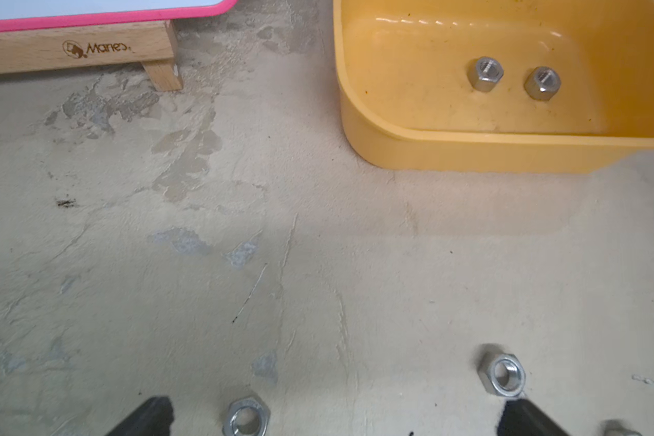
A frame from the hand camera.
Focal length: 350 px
(1) In tool terms, how much left/right and up/down until the tool tip points at the wooden strip at x=67, y=47, in mm? Use a full sentence.
Solution: Move 165 mm left and 82 mm up to align with the wooden strip at x=67, y=47.
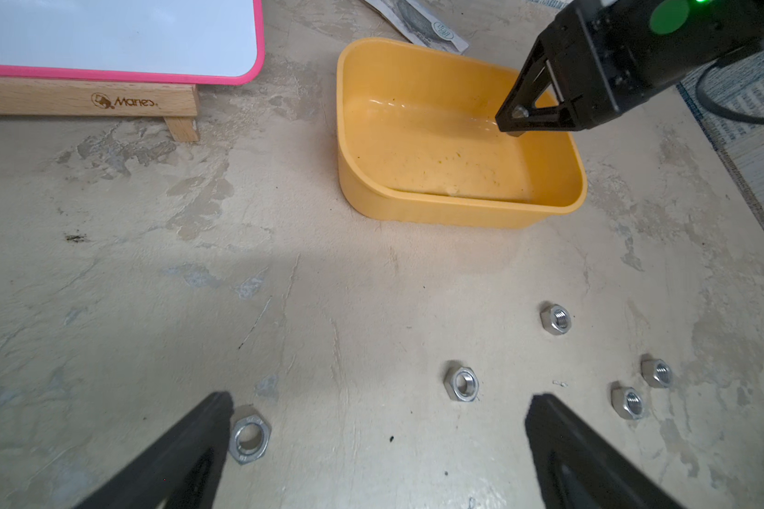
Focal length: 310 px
(2) In tool terms, how much left/right and up/down until the tool tip points at the wooden strip at x=98, y=102, in mm? Use a full sentence.
Solution: Move 191 mm left and 68 mm up to align with the wooden strip at x=98, y=102.
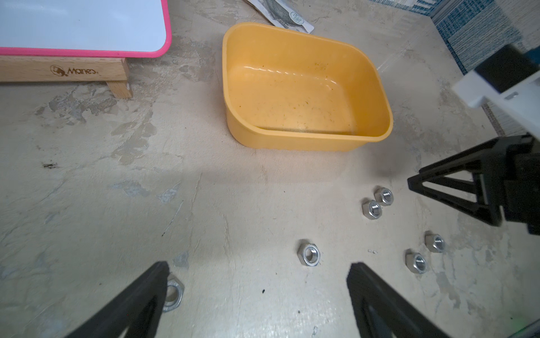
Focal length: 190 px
(3) In tool terms, how much left/right and up/down until the tool tip points at the shallow yellow-orange plastic storage box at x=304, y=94, in mm? Use a full sentence.
Solution: Move 71 mm right and 43 mm up to align with the shallow yellow-orange plastic storage box.
